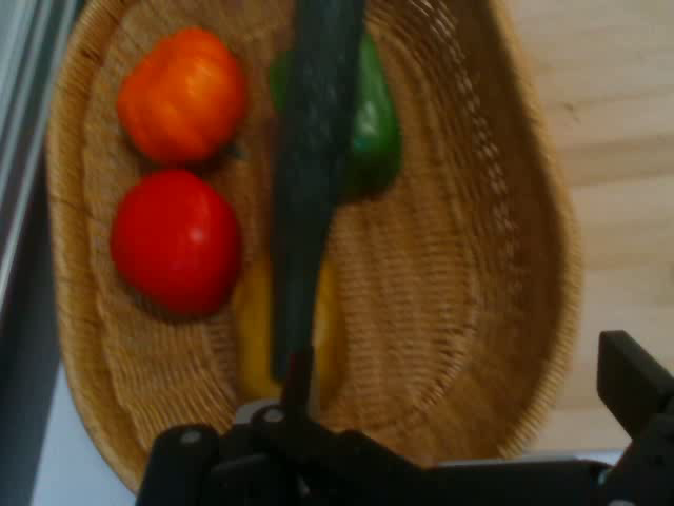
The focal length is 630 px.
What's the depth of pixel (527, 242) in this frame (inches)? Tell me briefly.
Roughly 12.5 inches from the viewpoint.

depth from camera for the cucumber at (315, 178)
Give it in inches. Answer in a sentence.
The camera is 11.6 inches from the cucumber at (315, 178).

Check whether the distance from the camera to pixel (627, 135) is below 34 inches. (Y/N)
Y

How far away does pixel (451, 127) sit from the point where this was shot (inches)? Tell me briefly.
Maybe 14.6 inches.

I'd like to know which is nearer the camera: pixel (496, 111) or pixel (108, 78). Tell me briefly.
Closer: pixel (496, 111)

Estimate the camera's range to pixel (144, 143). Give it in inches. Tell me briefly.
About 14.3 inches.

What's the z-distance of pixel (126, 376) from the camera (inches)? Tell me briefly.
13.9 inches from the camera.

